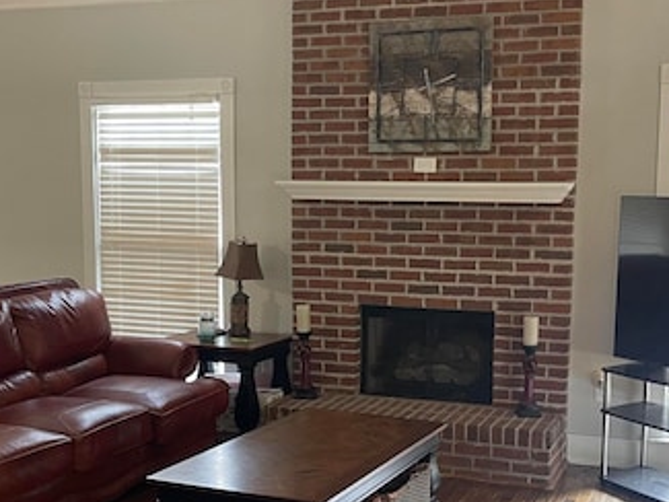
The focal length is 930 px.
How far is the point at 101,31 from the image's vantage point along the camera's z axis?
20.3 feet

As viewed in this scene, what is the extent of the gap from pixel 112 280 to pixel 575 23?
3.37m

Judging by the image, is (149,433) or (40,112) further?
(40,112)

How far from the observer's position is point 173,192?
6081 millimetres

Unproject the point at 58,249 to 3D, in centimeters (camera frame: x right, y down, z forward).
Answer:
(-187, 0, 638)

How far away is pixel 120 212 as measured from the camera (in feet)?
20.4

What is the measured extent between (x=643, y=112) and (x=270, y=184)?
2.24 meters

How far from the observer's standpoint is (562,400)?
511cm

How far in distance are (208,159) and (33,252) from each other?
4.84 feet

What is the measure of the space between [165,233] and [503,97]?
2367 mm

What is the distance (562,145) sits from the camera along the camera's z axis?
504 cm

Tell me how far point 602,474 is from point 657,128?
1.84 meters

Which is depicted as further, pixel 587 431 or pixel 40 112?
pixel 40 112

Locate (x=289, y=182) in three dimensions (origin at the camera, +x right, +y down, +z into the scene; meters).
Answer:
(-0.27, -0.41, 5.63)

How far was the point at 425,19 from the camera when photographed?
17.3 feet

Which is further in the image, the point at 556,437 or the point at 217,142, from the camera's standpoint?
the point at 217,142

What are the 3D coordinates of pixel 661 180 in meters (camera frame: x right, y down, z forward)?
(1.72, -0.37, 4.89)

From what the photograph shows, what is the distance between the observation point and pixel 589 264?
16.7 feet

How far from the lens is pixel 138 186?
6165mm

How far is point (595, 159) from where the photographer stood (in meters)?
5.04

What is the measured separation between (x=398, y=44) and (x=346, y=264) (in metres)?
1.30
